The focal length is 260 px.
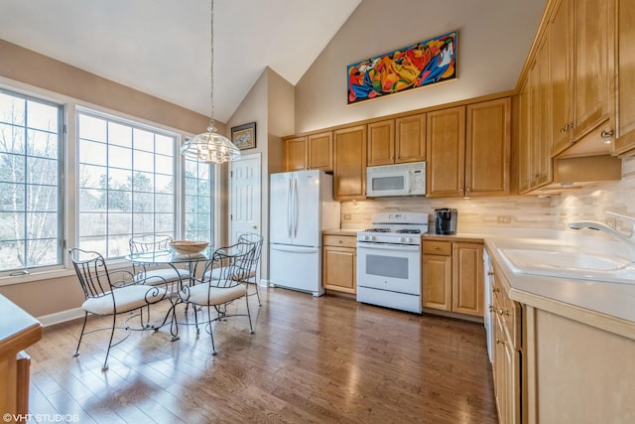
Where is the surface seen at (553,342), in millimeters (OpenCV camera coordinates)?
(750, 414, 830)

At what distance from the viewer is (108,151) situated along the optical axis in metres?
3.27

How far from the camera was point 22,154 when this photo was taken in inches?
102

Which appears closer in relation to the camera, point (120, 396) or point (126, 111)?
point (120, 396)

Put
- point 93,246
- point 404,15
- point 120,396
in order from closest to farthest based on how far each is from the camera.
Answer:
point 120,396 → point 93,246 → point 404,15

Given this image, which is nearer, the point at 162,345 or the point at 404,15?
the point at 162,345

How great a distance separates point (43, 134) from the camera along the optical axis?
9.01ft

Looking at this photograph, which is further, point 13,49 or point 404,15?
point 404,15

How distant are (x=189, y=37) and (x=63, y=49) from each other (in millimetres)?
1290

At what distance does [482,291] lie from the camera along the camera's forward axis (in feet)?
8.84

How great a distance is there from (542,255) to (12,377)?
2.43 meters

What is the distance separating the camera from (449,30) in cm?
337

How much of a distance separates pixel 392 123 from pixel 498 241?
6.24ft

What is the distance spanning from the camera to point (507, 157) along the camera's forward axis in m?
2.76

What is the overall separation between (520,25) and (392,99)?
61.3 inches

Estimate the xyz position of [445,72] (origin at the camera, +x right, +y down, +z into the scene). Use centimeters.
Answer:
(167, -181, 340)

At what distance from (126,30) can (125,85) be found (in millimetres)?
683

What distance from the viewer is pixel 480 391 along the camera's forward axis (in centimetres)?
172

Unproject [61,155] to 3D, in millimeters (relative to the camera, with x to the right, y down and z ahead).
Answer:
(-2790, -615, 2836)

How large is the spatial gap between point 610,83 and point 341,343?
234cm

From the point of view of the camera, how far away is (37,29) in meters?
2.53

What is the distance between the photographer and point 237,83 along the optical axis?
164 inches

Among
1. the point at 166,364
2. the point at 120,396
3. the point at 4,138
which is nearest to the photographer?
the point at 120,396
